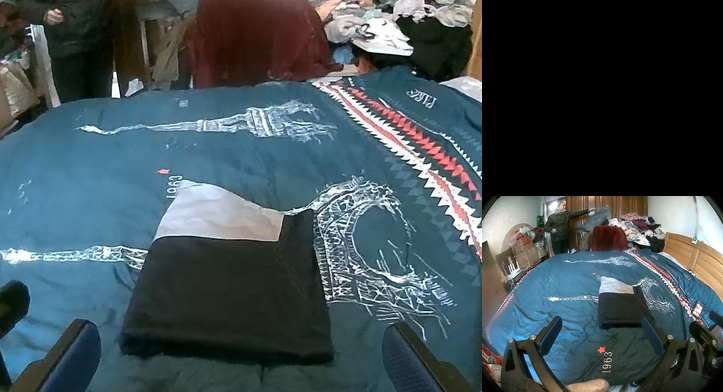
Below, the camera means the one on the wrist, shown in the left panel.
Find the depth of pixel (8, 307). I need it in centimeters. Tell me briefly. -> Pixel (8, 307) sits about 13.0 cm away.
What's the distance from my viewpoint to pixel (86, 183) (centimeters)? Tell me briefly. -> It's about 74.9 cm away.
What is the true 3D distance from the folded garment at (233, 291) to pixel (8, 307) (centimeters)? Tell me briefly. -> ~33.5 cm
